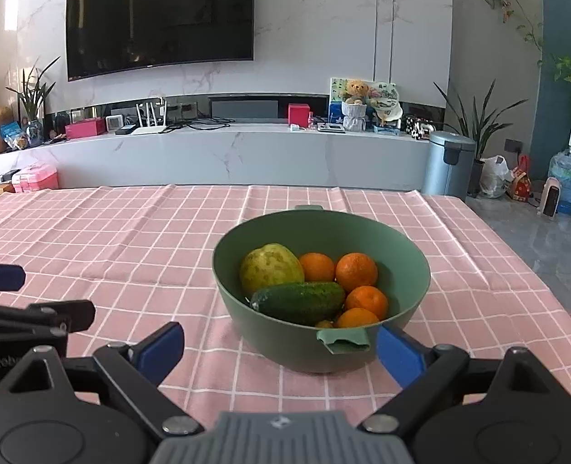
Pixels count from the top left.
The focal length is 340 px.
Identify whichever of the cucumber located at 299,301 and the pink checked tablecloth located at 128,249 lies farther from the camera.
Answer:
The pink checked tablecloth sits farther back.
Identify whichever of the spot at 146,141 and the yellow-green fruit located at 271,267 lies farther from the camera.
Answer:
The spot at 146,141 sits farther back.
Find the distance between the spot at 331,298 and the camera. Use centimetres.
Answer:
Somewhere near 29.9 cm.
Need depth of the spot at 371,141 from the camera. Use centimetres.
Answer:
Around 176.2 cm.
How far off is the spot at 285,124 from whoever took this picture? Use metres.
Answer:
Depth: 1.941 m.
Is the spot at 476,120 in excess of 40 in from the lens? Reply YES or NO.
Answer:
YES
